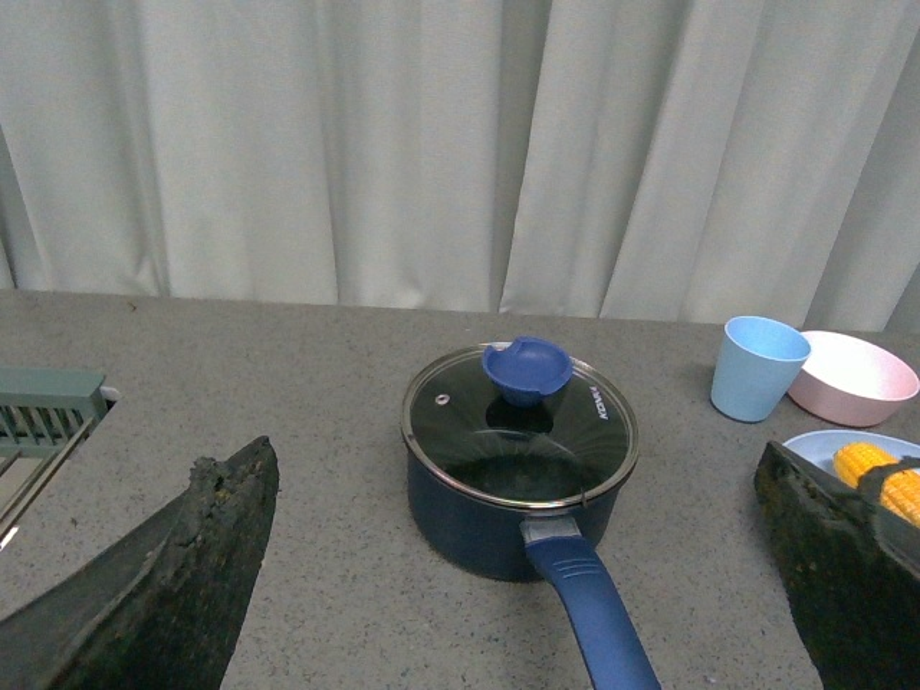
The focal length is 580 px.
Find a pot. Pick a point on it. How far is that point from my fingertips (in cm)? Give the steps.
Where the fingertips would meet: pixel (517, 458), depth ≈ 10.2 cm
Pot: pixel (489, 512), depth ≈ 34.7 cm
Forward = object depth - fingertip depth = 34.7 - 10.2 = 24.5 cm
Right of the fingertips ≈ 0.8 cm
Down from the fingertips ≈ 7.7 cm
Distance = sqrt(forward^2 + right^2 + down^2) = sqrt(24.5^2 + 0.8^2 + 7.7^2) = 25.7 cm
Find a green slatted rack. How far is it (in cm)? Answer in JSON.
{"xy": [45, 411], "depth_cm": 55.1}
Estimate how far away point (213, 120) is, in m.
0.584
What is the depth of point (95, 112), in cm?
58.4
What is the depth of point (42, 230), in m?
0.647
